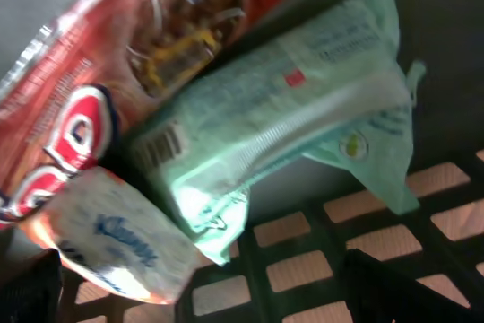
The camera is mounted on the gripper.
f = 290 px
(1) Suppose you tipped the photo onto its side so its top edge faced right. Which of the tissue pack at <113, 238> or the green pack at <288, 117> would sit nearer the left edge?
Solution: the tissue pack
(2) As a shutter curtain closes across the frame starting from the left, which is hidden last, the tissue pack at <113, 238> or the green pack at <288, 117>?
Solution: the green pack
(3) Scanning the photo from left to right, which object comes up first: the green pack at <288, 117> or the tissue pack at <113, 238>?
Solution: the tissue pack
